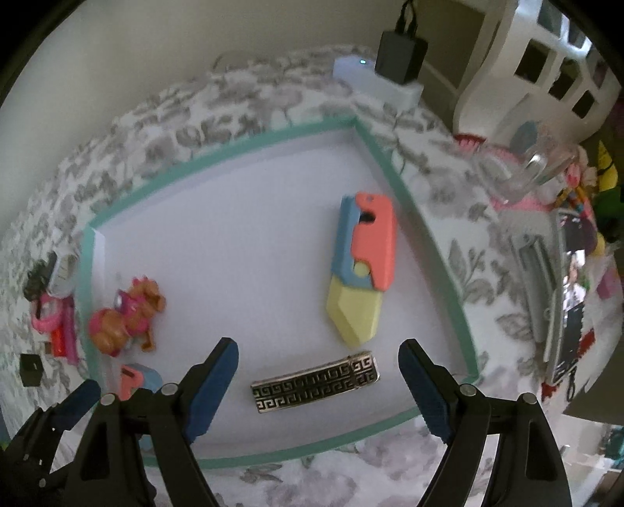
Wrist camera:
The distance between the lens and the surface at x=446, y=228 is 18 cm.
Along the optical axis, the surface at x=433, y=121 is offset behind the surface at x=385, y=258 by 7 cm.
Ranking the surface at x=443, y=259 and the surface at x=479, y=280 by depth, the farther comes out as the surface at x=479, y=280.
The surface at x=134, y=292 has a depth from the camera of 15 cm.
